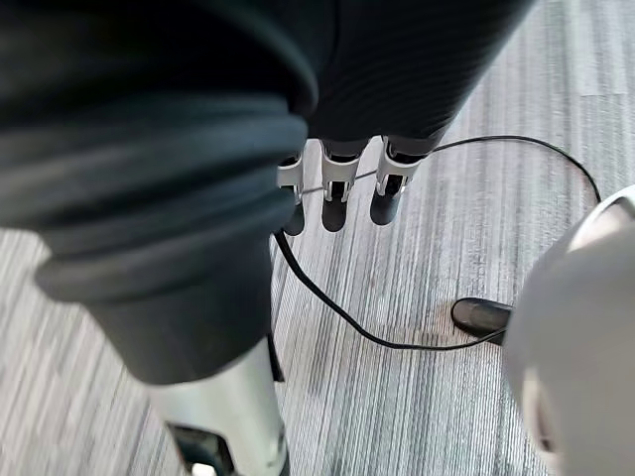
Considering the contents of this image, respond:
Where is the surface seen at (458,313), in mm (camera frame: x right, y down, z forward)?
(255, 106, 511)

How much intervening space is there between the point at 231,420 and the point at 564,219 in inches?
24.60

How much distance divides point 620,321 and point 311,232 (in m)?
0.532

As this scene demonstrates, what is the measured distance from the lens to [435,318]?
0.524 meters

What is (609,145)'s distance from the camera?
0.516 metres

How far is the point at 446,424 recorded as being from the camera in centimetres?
48.4

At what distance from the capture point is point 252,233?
0.198 feet

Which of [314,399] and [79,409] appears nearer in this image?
[314,399]

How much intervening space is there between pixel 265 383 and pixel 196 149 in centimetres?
5.7

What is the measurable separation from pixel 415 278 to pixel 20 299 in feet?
4.053

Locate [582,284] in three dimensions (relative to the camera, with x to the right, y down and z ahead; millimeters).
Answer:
(139, 16, 151)

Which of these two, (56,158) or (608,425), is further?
(608,425)

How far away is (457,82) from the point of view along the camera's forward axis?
7.3 cm

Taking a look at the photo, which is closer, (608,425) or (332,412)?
(608,425)

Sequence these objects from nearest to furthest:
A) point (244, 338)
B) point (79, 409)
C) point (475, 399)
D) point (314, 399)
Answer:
point (244, 338)
point (475, 399)
point (314, 399)
point (79, 409)

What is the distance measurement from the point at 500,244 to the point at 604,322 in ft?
1.404

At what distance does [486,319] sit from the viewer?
0.486m

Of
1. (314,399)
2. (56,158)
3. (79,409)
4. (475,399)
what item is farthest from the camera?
(79,409)

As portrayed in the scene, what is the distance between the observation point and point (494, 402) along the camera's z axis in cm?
47.0

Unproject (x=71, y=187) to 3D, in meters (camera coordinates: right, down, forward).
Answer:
(-0.034, -0.009, 0.044)

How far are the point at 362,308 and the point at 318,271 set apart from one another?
116mm

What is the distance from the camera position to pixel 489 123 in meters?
0.593

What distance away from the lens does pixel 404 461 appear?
19.43 inches
